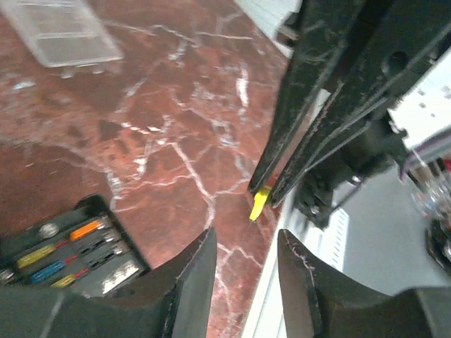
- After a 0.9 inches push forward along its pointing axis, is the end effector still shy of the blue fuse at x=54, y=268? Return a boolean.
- False
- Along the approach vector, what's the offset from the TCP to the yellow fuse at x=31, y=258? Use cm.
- Ignoring sideways offset, the yellow fuse at x=31, y=258 is ahead of the fingertips along the gripper's axis by 1.5 centimeters.
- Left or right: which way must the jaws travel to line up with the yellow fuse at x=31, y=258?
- Aligning the TCP with the yellow fuse at x=31, y=258 requires a shift to the left.
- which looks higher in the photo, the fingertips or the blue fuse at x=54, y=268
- The fingertips are higher in the photo.
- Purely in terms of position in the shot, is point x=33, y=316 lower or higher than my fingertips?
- Point x=33, y=316 is lower in the shot.
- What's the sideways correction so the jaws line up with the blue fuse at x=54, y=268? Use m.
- The lateral shift required before the jaws line up with the blue fuse at x=54, y=268 is 0.121 meters left.
